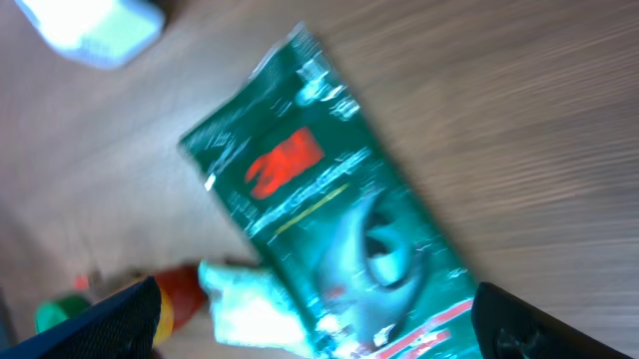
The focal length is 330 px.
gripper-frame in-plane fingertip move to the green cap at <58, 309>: Left by 24.8 cm, then down by 17.0 cm.
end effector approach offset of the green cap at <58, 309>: 15.3 cm.
